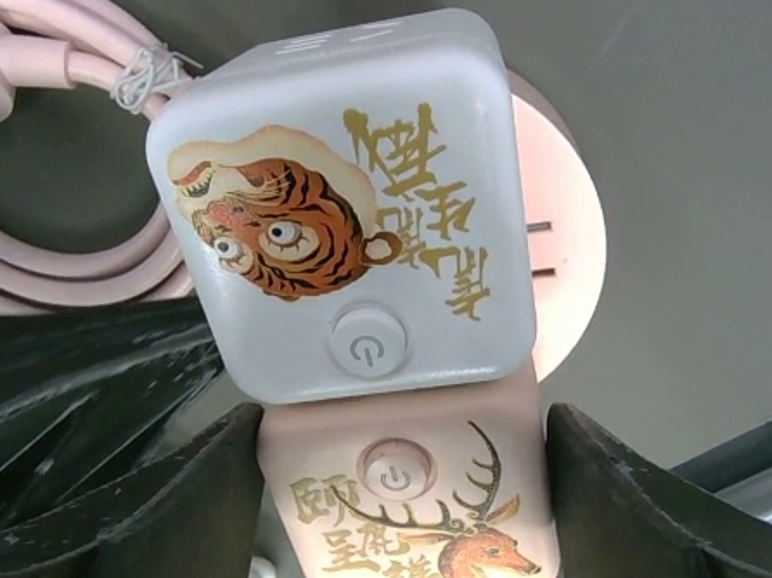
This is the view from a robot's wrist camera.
Looking at this photo, which side of the tiger at 279,227 holds the deer at 476,547, left or right?
Answer: right
Turn this picture upside down. Is the deer at 476,547 then on the left or right of the tiger at 279,227?
Answer: left
